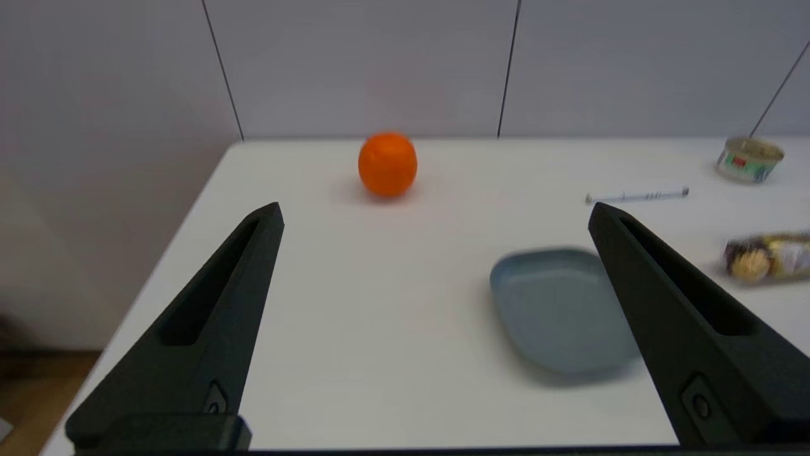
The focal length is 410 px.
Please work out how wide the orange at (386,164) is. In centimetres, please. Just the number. 7.2
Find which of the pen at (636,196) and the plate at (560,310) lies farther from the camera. pen
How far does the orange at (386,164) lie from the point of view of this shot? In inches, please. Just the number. 18.9
